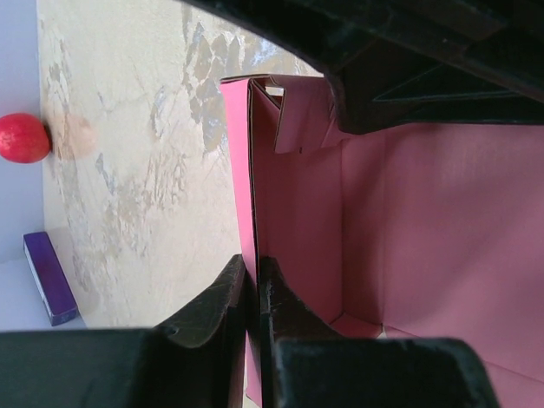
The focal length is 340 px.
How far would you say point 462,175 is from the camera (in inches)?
5.49

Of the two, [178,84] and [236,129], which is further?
[178,84]

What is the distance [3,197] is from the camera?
2.019ft

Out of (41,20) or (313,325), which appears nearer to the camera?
(313,325)

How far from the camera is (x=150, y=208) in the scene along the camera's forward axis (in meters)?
0.346

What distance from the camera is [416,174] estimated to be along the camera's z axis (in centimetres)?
15.2

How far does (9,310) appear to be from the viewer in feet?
2.041

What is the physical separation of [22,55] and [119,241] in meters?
0.338

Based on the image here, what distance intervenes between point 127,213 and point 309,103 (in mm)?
328

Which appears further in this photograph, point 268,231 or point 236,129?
point 268,231

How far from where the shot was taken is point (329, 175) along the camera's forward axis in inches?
6.50

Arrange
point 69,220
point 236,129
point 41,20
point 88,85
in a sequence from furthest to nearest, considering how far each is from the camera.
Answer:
point 69,220 → point 41,20 → point 88,85 → point 236,129

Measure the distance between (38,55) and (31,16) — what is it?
0.167 ft

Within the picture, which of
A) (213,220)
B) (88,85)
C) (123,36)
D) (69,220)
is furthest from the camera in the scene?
(69,220)

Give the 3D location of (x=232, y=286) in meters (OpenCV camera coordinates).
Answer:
(-0.012, 0.025, 0.104)

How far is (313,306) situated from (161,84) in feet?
0.740

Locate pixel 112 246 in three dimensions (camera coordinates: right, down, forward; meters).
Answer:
(-0.209, 0.055, 0.442)

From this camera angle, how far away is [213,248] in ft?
0.922

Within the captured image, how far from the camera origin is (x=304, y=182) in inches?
5.81

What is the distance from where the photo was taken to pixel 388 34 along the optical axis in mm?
46

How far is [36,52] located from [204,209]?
0.451 metres

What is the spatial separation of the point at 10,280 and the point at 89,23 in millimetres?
560

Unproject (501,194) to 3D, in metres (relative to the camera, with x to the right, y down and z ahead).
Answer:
(0.091, -0.004, 0.132)
